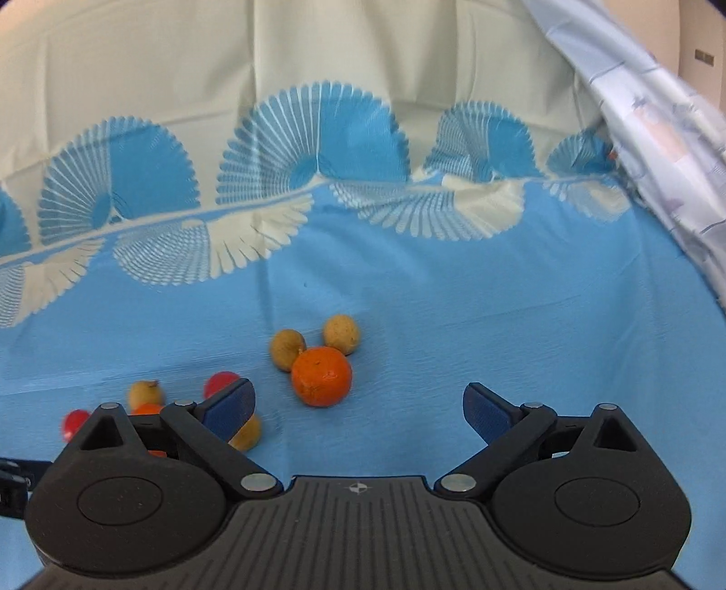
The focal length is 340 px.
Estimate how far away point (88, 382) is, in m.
0.206
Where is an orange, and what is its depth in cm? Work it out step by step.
Pixel: (321, 373)
Opposite edges: (291, 376), (351, 376)
Span in pixels = 351 - 291 = 60 px
Real span ≈ 3.7 cm
Distance from the camera = focal length · real span / span in pixels = 340 · 3.7 / 60 = 21.0 cm
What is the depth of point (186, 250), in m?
0.339
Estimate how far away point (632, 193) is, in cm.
47.5
